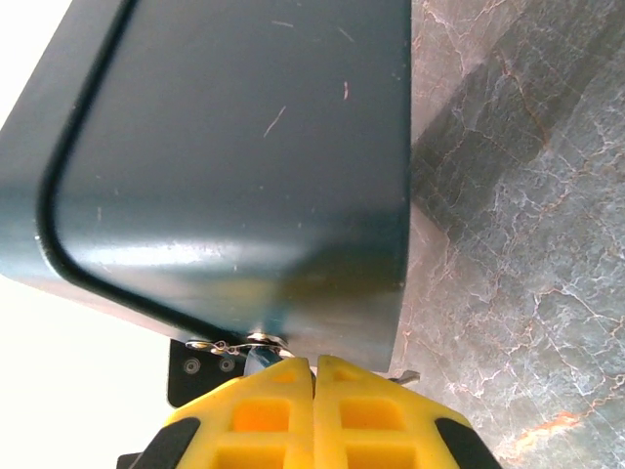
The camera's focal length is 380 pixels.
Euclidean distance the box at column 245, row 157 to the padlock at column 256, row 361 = 8.4 centimeters.
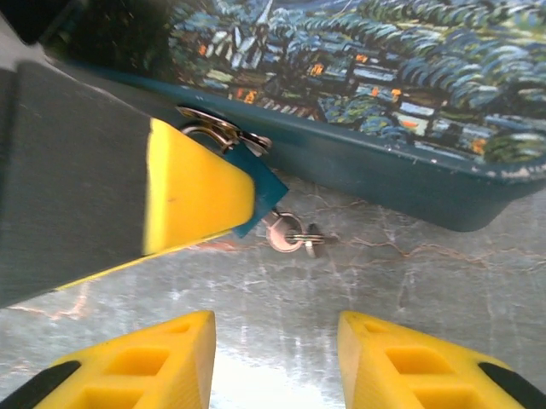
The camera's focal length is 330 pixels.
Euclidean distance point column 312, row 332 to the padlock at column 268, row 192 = 7.6 centimeters.
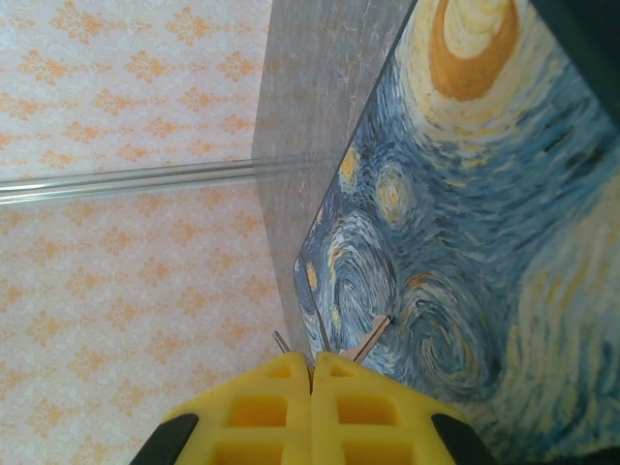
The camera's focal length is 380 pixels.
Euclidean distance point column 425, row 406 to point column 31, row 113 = 68.4 centimeters.
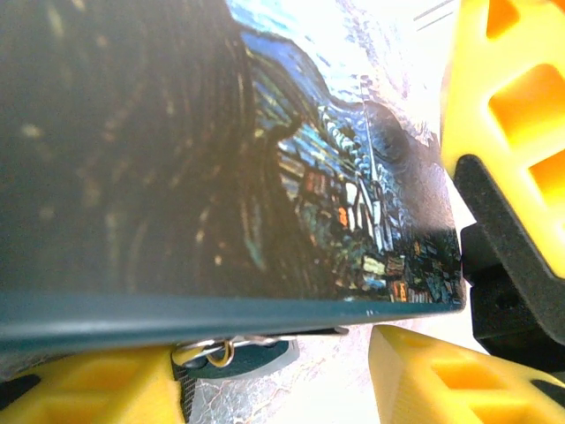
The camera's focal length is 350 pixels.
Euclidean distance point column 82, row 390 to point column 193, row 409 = 5.4 centimeters.
